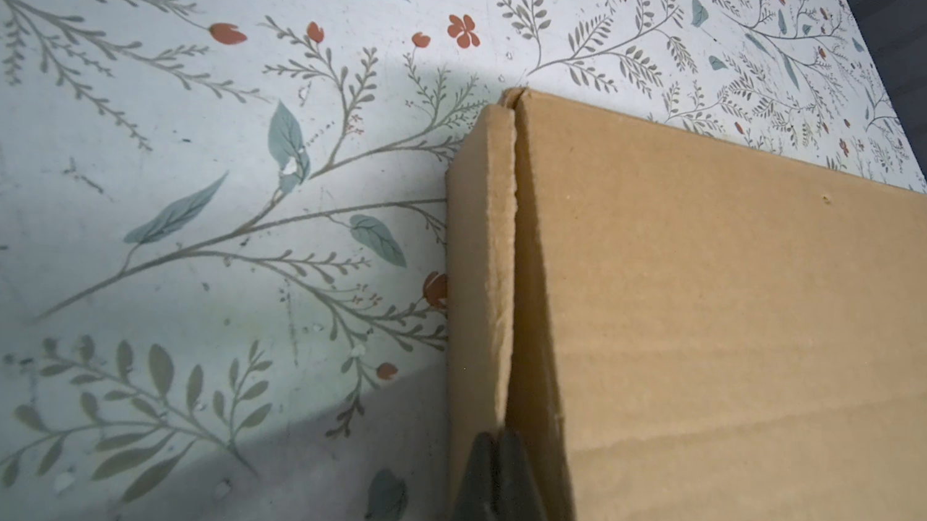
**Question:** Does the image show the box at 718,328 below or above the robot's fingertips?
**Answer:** above

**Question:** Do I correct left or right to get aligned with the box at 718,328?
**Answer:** right

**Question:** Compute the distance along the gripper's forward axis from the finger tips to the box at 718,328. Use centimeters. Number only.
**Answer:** 3.9

